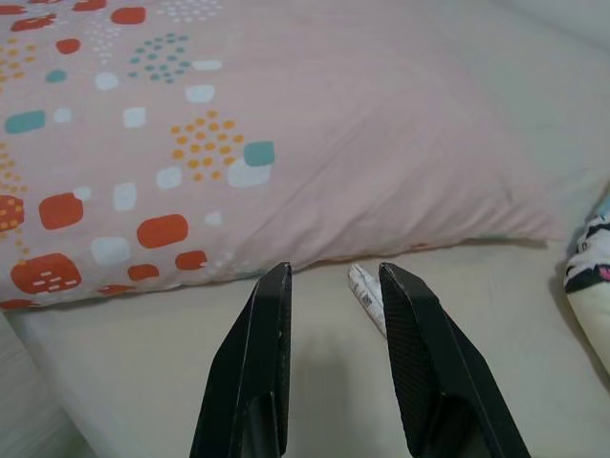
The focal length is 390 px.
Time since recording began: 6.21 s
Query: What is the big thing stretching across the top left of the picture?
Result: It is a pale pink pillow with a colourful pattern of blobs and dots.
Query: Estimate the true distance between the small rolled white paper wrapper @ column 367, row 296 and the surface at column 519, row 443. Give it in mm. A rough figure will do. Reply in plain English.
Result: Between the small rolled white paper wrapper @ column 367, row 296 and the surface at column 519, row 443, the distance is 282 mm.
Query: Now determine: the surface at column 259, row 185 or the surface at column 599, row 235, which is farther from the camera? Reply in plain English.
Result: Given the surface at column 259, row 185 and the surface at column 599, row 235, the farther one from the lens is the surface at column 599, row 235.
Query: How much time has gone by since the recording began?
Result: 6.21 s
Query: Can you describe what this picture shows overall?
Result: Two dark gripper fingers reach in from the bottom over a pale, smooth surface, with a small white item lying near the right finger. Behind them is a pale pink pillow with orange, white, teal and yellow shapes on it. Part of another patterned item shows at the right edge.
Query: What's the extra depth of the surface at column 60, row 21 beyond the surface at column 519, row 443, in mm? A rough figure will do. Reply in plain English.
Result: From the camera, the surface at column 60, row 21 is more distant than the surface at column 519, row 443 by 272 mm.
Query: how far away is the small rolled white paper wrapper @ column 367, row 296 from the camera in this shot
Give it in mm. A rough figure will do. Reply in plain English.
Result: Measured from the camera, the small rolled white paper wrapper @ column 367, row 296 is 342 mm away.
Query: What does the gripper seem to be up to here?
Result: Picking up a small white item
